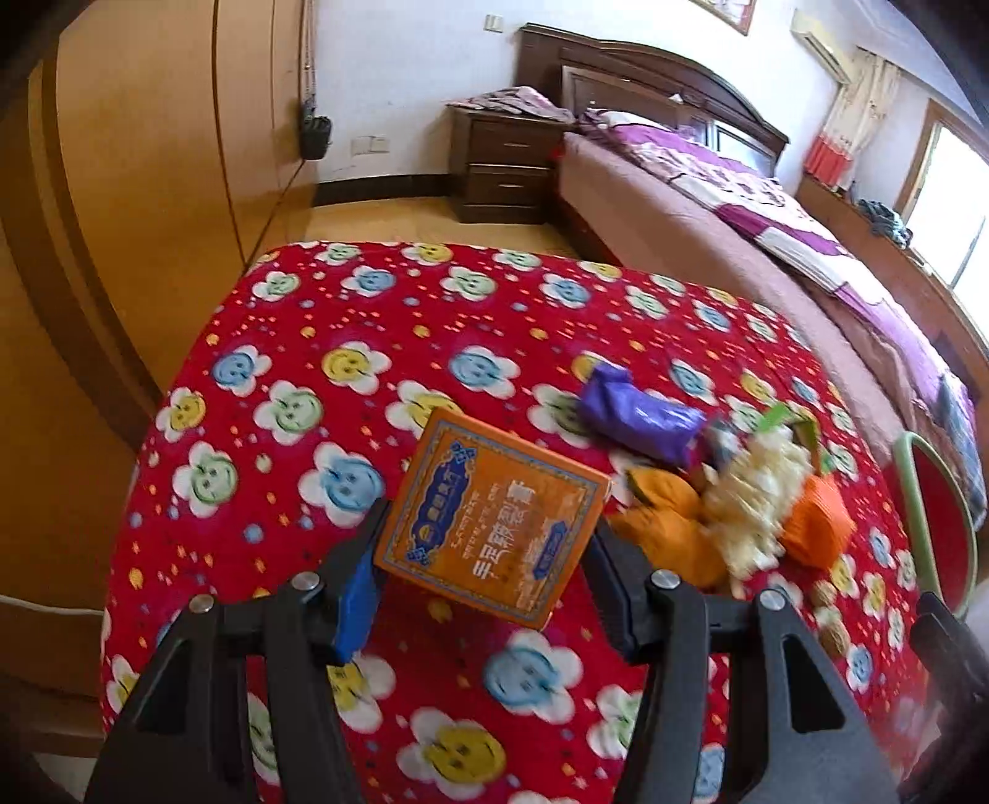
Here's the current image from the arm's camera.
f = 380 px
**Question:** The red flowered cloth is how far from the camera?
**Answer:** about 24.4 cm

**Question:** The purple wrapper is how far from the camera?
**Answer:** about 18.3 cm

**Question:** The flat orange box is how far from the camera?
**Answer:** about 8.6 cm

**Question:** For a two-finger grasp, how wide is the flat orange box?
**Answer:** about 4.7 cm

